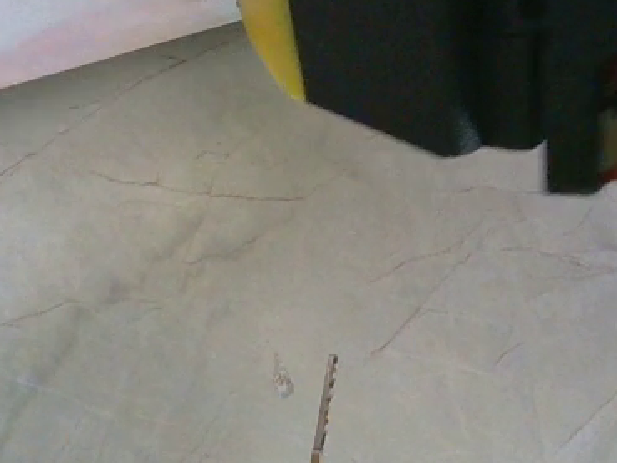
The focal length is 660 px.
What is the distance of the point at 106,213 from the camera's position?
15.8 cm

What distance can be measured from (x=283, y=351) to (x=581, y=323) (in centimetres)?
13.4

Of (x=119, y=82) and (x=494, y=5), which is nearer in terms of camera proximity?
(x=494, y=5)

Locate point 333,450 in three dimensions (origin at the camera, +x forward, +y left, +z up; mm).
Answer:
(169, -7, -58)

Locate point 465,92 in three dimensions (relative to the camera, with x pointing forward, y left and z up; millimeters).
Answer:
(115, -27, 23)

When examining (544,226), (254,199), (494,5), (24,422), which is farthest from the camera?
(544,226)

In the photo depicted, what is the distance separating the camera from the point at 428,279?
21.1cm

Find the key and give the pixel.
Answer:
[323,417]

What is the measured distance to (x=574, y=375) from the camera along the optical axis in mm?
235

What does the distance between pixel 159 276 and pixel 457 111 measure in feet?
0.271

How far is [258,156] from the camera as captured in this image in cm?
19.0

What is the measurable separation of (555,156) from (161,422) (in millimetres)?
101

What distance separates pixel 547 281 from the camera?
0.245 meters

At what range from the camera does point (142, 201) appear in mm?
165

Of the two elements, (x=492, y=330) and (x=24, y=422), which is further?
(x=492, y=330)

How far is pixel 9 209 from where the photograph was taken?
5.75 inches

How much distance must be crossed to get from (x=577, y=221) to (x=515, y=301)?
60 mm

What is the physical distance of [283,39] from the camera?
140 mm
